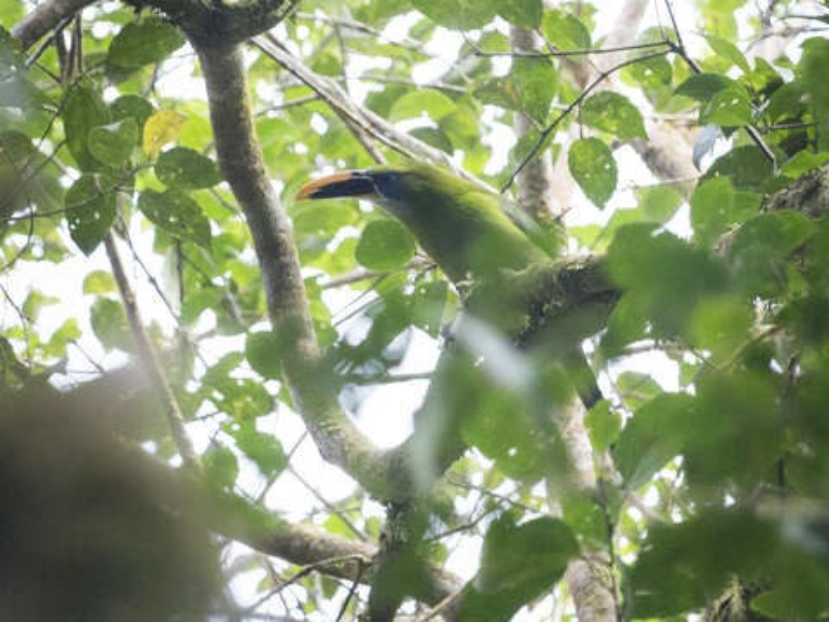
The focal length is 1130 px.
For a two-finger grasp, how wide is the bird at (458, 232) in cm? Return JSON.
Answer: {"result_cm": 9.0}
Work out how far the thick branch at (280, 270) is from the camera's viewpoint. Report lengths in cm. Return JSON.
Answer: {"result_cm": 100.9}
Tell me how wide the tree branch at (360, 111) is. Report lengths in cm. Return JSON.
Answer: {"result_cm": 1.8}
From this vantage point, how far off is the bird at (458, 232) in cm? Return JSON.
Answer: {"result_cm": 117.6}
Camera-to-tree branch at (360, 111) range in cm? Return JSON.
Answer: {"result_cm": 118.4}
